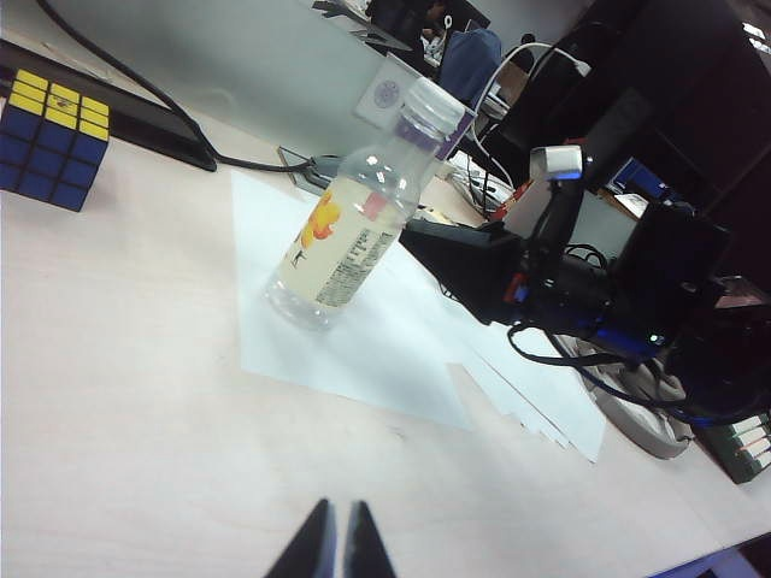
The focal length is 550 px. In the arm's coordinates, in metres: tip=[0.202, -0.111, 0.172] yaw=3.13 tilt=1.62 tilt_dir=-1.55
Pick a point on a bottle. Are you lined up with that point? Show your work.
Bottle: pixel (363, 211)
Where the gripper would land if lowered vertically: below the picture
Gap right in the picture ≈ 0.005 m
Gap up in the picture ≈ 0.299 m
Picture right, in the arm's axes = (cos(yaw), sin(yaw)) = (cos(3.13), sin(3.13)) = (-1.000, 0.012)
Picture up, in the arm's axes = (-sin(yaw), cos(yaw)) = (-0.012, -1.000)
Move = gap right × picture right + gap up × picture up = 0.005 × (-1.000, 0.012) + 0.299 × (-0.012, -1.000) = (-0.009, -0.299) m
Target = tip + move = (0.202, -0.111) + (-0.009, -0.299) = (0.193, -0.410) m
Distance to move = √((-0.009)² + (-0.299)²) = 0.299 m
Lined up (within 0.02 m)? 0.299 ≥ 0.02, so no
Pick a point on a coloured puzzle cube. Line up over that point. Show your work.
Coloured puzzle cube: pixel (54, 129)
Where the gripper would land if lowered vertically: below the picture
Gap right in the picture ≈ -0.184 m
Gap up in the picture ≈ 0.274 m
Picture right, in the arm's axes = (cos(yaw), sin(yaw)) = (cos(3.13), sin(3.13)) = (-1.000, 0.012)
Picture up, in the arm's axes = (-sin(yaw), cos(yaw)) = (-0.012, -1.000)
Move = gap right × picture right + gap up × picture up = -0.184 × (-1.000, 0.012) + 0.274 × (-0.012, -1.000) = (0.181, -0.276) m
Target = tip + move = (0.202, -0.111) + (0.181, -0.276) = (0.383, -0.387) m
Distance to move = √(0.181² + (-0.276)²) = 0.330 m
Lined up already (within 0.02 m)? 0.330 ≥ 0.02, so no
